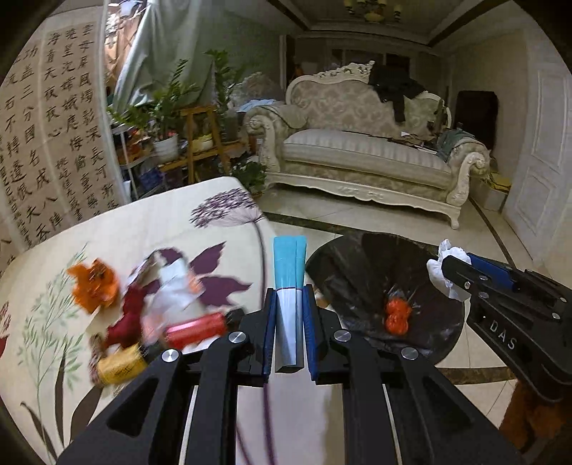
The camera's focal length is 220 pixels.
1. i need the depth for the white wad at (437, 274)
14.7 centimeters
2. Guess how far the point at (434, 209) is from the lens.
135.5 centimeters
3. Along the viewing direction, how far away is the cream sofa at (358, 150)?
133.0 centimeters
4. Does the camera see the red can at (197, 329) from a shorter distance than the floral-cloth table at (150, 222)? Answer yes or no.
yes
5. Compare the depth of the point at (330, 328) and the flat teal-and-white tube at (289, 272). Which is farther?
the flat teal-and-white tube at (289, 272)
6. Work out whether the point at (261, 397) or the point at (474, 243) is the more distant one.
the point at (474, 243)
